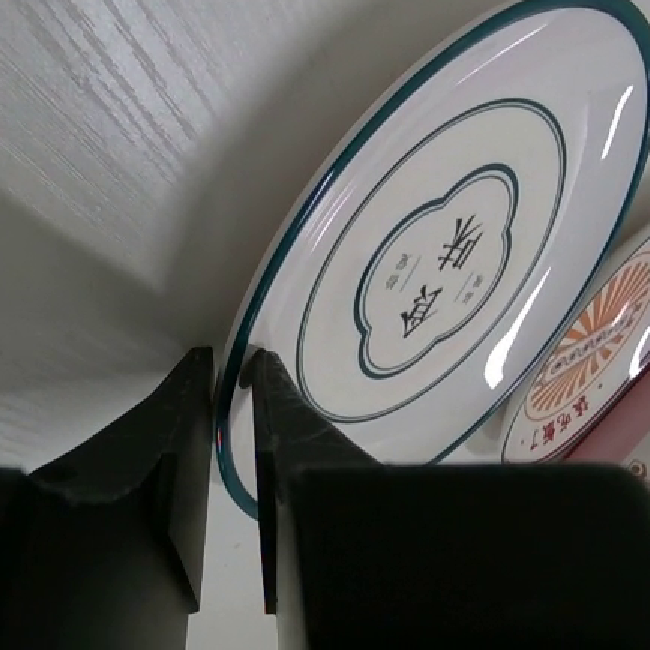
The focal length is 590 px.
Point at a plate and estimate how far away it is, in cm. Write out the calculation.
Position in the image: (437, 251)
Endpoints: (241, 508), (628, 2)
Size in pixels = √((628 − 241)² + (508 − 2)²) = 637 px
Real size ≈ 18.3 cm
Depth = focal length × real size ÷ size in pixels = 590 × 18.3 ÷ 637 = 16.9 cm
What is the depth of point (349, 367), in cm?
18.4
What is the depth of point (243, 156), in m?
0.12
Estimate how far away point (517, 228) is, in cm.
19.7
